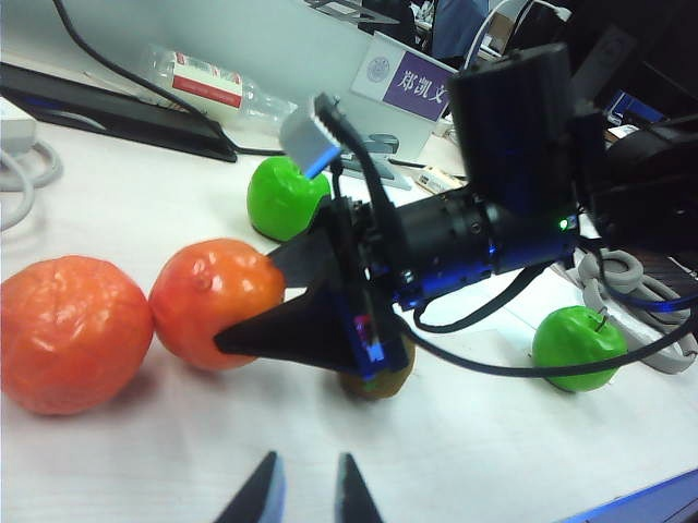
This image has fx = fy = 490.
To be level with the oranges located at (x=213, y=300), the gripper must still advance 15.2 centimetres.
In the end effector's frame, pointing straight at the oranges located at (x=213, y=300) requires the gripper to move down.
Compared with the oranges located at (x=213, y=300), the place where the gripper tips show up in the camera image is lower.
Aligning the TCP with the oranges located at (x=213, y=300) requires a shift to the left.
